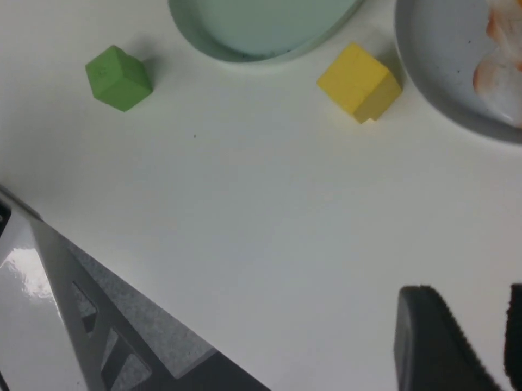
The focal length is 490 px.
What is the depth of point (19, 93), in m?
0.515
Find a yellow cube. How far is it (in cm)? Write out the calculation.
Position in the image: (359, 83)
Opposite edges: (334, 61), (387, 107)
Span in the image = sqrt((387 - 334)^2 + (107 - 61)^2) = 70 px
Real span ≈ 4.6 cm
Depth = focal length * real span / span in the image = 490 * 4.6 / 70 = 32.2 cm
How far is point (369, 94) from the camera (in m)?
0.300
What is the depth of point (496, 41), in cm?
29.0
